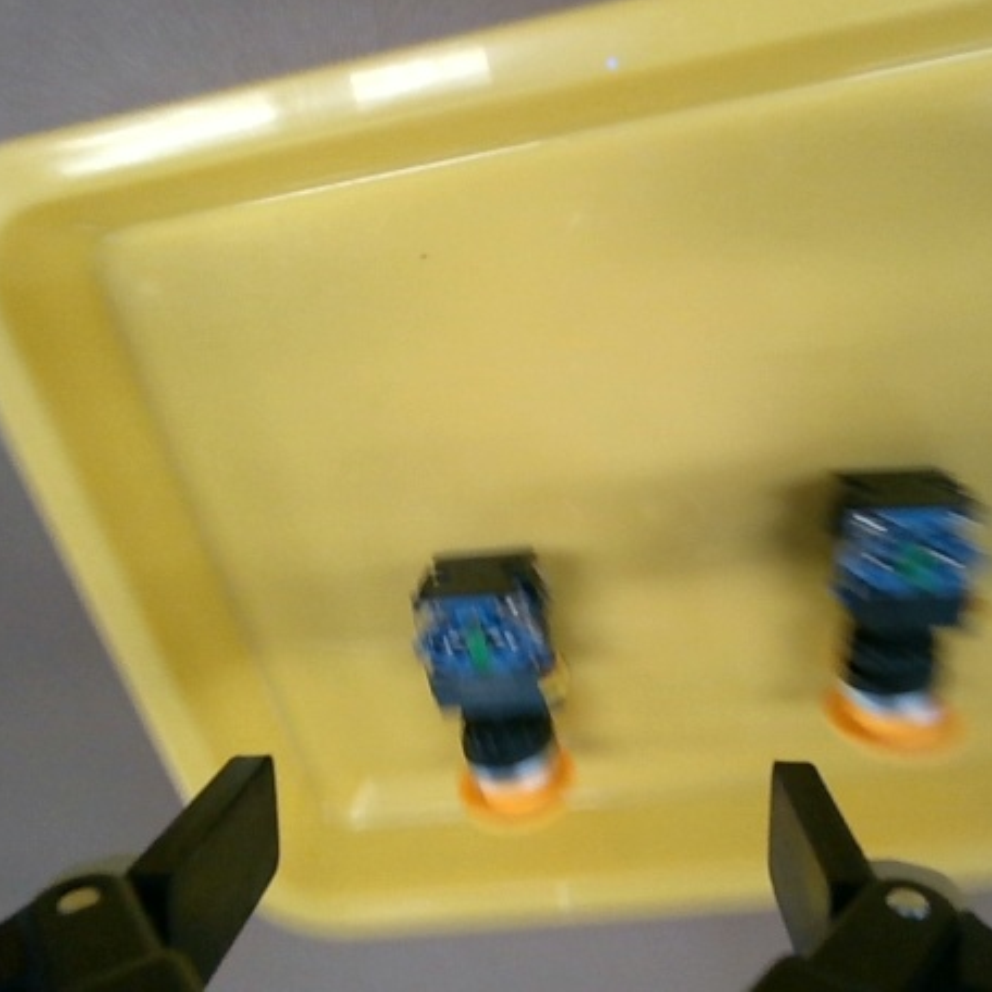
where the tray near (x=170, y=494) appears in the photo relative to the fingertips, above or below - Above.
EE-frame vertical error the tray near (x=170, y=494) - 4 centimetres up.
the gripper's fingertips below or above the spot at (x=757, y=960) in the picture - Above.
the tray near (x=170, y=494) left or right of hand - Left.
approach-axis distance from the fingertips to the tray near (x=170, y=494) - 10 centimetres.
